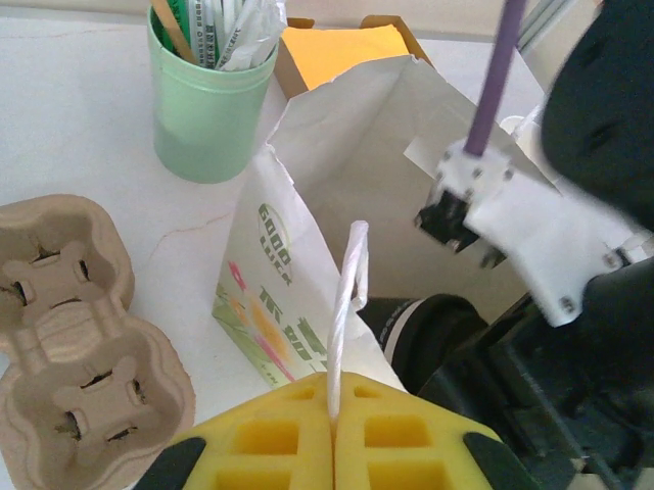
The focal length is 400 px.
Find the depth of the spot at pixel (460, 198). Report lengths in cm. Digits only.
15.8
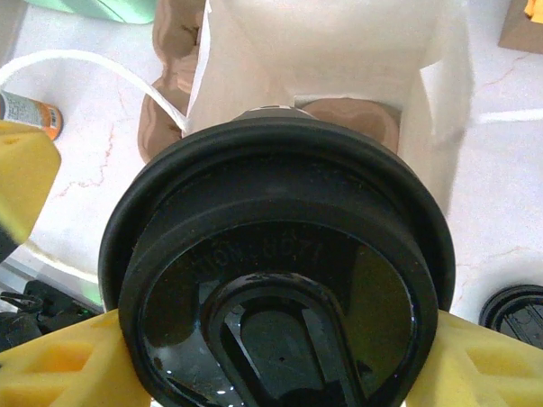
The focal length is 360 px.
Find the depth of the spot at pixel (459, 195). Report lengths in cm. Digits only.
37.0
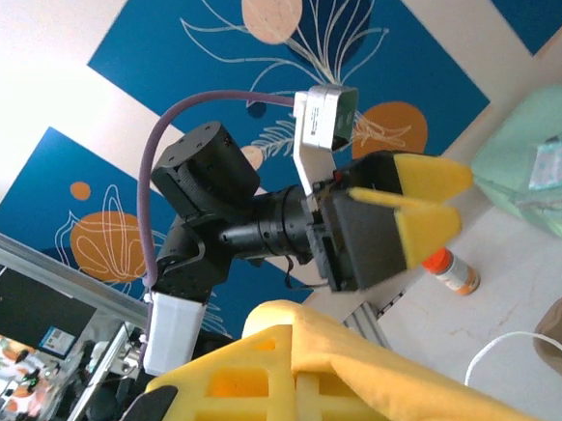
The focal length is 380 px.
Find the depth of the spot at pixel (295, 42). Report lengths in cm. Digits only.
63.7
